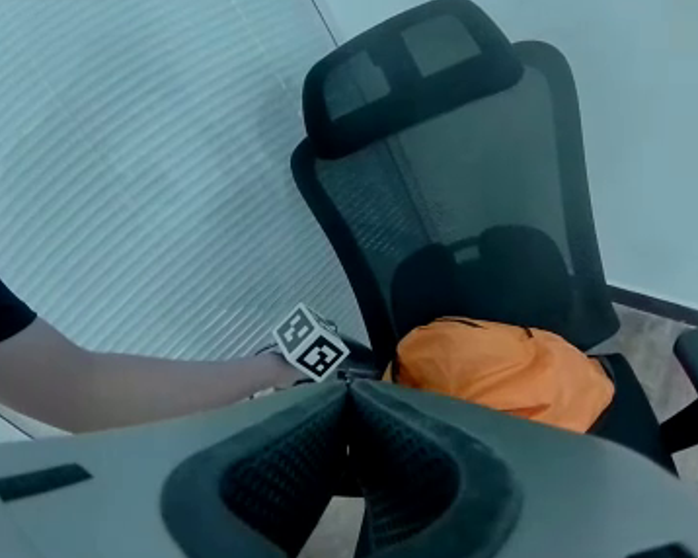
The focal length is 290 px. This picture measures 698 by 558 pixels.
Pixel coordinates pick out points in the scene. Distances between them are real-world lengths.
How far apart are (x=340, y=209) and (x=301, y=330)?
0.839ft

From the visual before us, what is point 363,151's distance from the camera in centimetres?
48.9

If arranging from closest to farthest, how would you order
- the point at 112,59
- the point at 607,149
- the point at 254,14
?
the point at 112,59
the point at 254,14
the point at 607,149

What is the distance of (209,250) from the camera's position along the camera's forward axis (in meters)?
0.540

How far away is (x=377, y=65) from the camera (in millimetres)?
397

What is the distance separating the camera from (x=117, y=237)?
0.439m

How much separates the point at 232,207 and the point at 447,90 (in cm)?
44.0

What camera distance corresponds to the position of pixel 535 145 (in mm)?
384

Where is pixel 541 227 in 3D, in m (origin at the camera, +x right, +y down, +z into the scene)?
(0.309, -0.075, 0.418)

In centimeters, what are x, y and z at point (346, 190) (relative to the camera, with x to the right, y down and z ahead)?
(-0.6, -16.6, 53.4)

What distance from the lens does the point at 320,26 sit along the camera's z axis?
506 millimetres

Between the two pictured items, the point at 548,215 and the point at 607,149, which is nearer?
the point at 548,215

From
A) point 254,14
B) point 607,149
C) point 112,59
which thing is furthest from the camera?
point 607,149

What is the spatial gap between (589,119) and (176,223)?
2.863 feet

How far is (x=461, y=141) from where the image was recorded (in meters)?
0.428

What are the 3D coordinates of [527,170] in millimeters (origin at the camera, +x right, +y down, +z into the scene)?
(284, -164, 402)

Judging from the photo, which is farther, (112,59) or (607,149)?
(607,149)

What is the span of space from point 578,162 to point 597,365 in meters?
0.341

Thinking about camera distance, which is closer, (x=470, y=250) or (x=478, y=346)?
(x=478, y=346)

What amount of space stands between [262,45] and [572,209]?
2.115ft

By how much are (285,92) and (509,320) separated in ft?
2.028

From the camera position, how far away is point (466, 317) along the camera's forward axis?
0.505 metres

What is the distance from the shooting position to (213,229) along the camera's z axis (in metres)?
0.532
